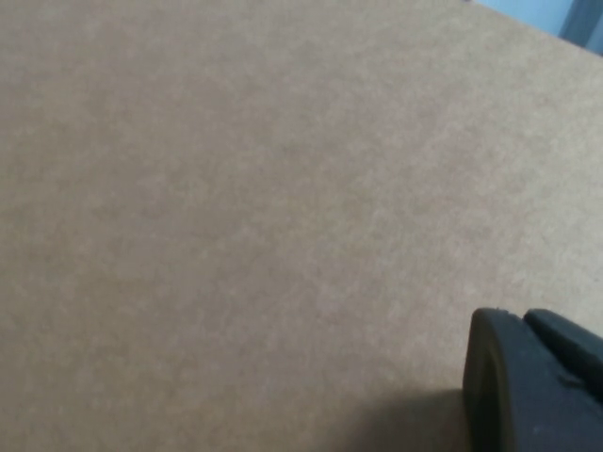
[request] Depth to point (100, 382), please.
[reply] Depth: 12.5 cm.
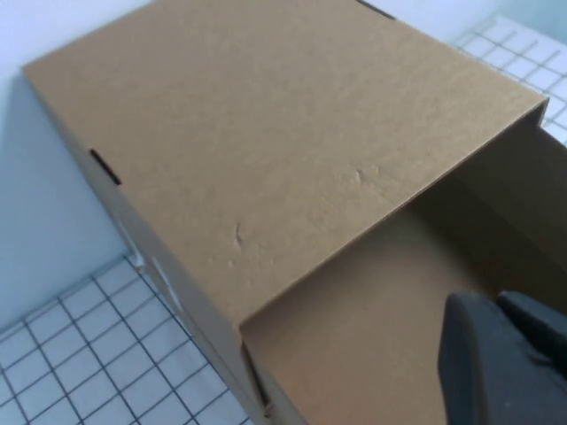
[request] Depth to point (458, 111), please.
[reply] Depth: 40.9 cm.
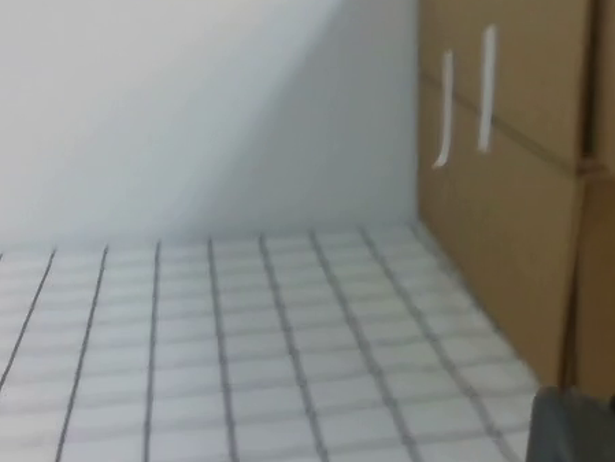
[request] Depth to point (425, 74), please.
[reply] Depth: 68.4 cm.
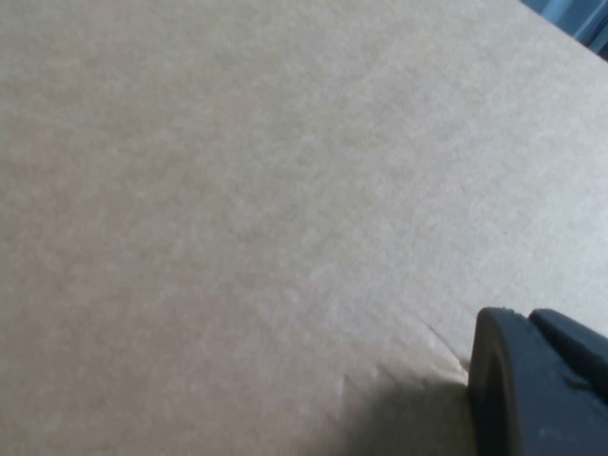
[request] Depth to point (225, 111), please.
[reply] Depth: 16.4 cm.
